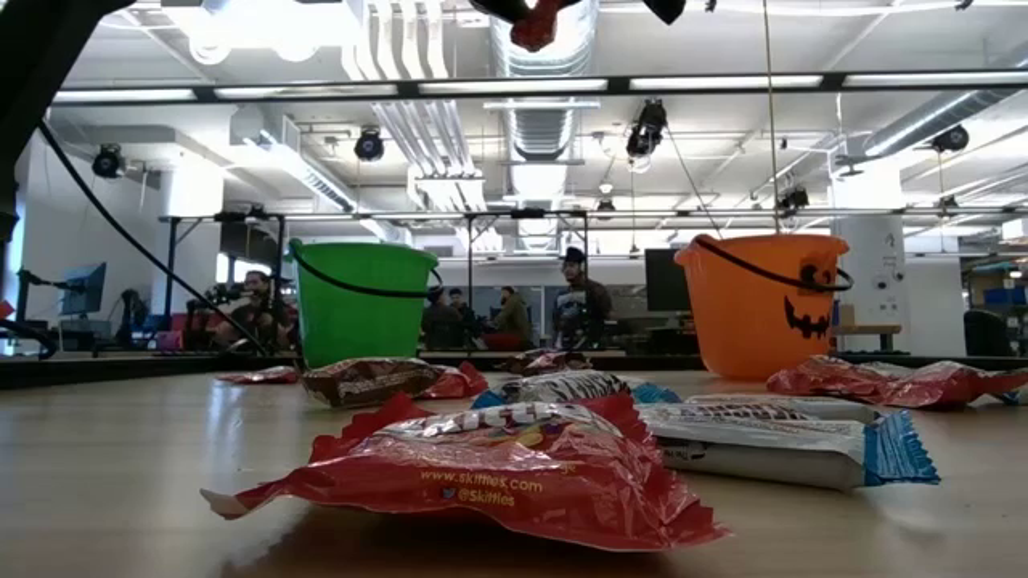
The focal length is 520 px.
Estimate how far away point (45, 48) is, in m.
0.400
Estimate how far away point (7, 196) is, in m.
0.399
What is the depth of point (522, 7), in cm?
49.7
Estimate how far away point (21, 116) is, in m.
0.404
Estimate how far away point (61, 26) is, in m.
0.406
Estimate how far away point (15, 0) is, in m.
0.394
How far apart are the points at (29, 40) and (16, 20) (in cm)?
1.8
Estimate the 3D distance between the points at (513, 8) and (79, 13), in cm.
35.8
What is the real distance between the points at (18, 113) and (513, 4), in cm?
41.2
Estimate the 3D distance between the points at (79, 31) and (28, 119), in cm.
8.3
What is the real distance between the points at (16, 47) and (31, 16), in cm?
2.7
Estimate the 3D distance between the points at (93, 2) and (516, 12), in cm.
35.3
